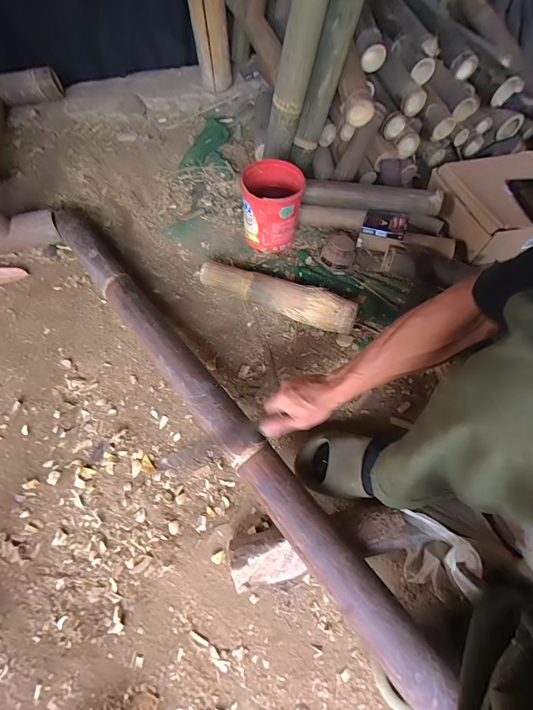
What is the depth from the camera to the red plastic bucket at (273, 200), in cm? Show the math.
Edge pixels: (273, 158), (273, 253)
True span across the line of sight ≈ 22.6 cm
Apparent span = 253 - 158 = 95 px
Focal length ≈ 340 px
Distance from the camera = focal length · true span / apparent span = 340 · 22.6 / 95 = 80.9 cm
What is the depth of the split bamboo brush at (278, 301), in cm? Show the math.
Edge pixels: (200, 269), (355, 321)
True span across the line of sight ≈ 36.3 cm
Apparent span = √((355 - 200)² + (321 - 269)²) = 163 px
Distance from the camera = focal length · true span / apparent span = 340 · 36.3 / 163 = 75.7 cm
